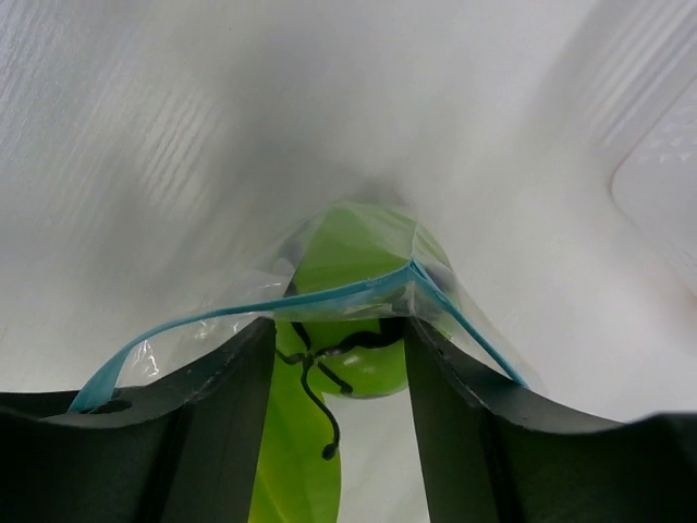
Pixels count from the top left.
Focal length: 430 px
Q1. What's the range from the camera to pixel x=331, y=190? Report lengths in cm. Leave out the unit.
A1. 21

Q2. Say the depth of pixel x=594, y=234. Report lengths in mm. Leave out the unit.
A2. 259

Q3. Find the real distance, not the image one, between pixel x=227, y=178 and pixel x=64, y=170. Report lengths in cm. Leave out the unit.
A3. 7

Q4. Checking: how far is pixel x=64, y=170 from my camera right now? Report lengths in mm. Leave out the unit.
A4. 181

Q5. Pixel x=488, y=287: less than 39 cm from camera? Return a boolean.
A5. true

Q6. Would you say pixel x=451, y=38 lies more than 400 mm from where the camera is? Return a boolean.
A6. false

